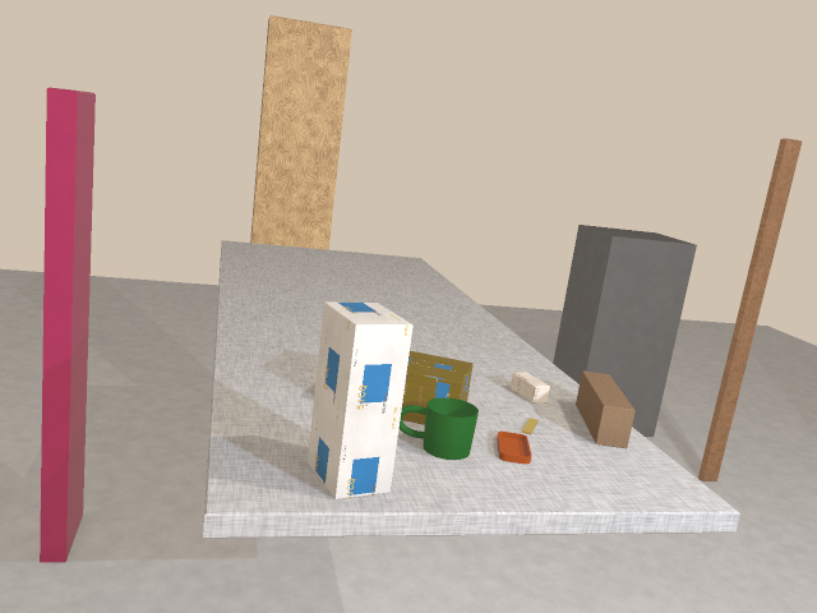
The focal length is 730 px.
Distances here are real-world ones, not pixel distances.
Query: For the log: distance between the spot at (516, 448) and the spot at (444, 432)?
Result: roughly 13.1cm
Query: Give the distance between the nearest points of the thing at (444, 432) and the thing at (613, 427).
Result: roughly 21.1cm
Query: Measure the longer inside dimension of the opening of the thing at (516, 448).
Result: roughly 7.6cm
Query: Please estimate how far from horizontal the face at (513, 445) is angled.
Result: roughly 1°
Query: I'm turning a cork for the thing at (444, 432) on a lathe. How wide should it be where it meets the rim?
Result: roughly 6.8cm
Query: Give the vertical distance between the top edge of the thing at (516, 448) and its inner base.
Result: roughly 0.8cm
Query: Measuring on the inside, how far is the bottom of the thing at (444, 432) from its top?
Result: roughly 5.7cm
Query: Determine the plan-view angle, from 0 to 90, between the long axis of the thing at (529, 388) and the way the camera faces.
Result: roughly 27°
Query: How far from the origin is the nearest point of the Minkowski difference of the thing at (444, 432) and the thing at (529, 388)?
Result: roughly 24.4cm
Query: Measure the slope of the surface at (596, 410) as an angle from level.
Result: roughly 90°
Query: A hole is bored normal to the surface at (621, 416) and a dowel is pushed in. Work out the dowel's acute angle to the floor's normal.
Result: roughly 90°
